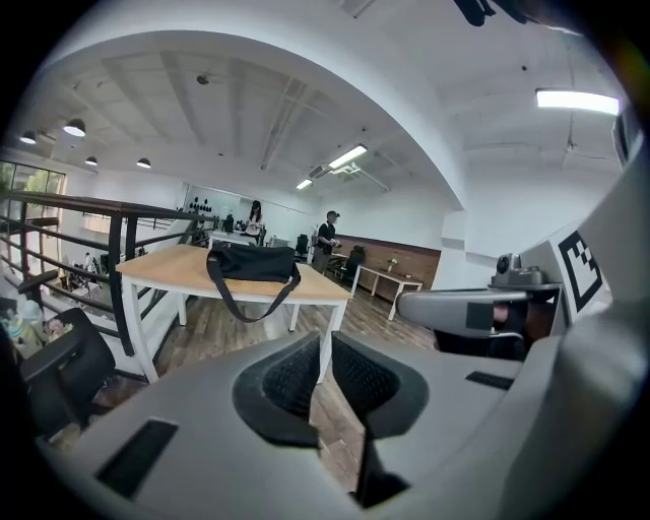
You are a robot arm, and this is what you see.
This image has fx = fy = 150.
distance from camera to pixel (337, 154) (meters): 3.47
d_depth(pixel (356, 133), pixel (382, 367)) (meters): 2.57
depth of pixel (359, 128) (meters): 2.47
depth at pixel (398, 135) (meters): 2.17
